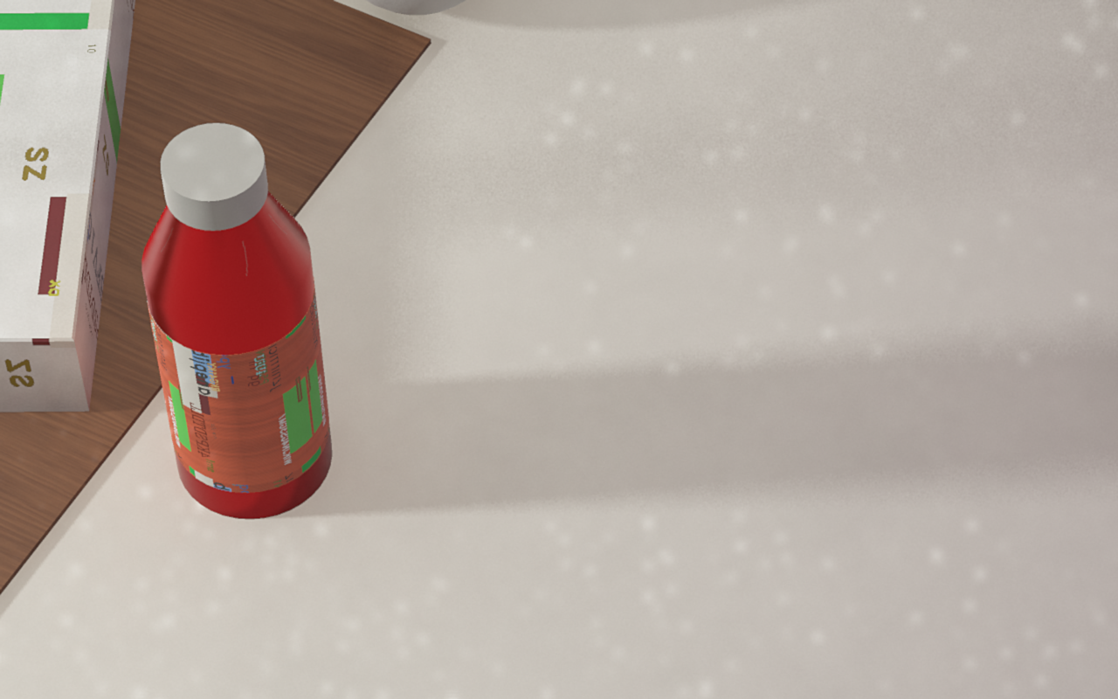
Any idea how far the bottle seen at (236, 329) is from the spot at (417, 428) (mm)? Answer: 115 millimeters
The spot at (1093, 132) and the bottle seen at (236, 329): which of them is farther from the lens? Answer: The spot at (1093, 132)
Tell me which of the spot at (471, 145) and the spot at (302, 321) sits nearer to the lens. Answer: The spot at (302, 321)
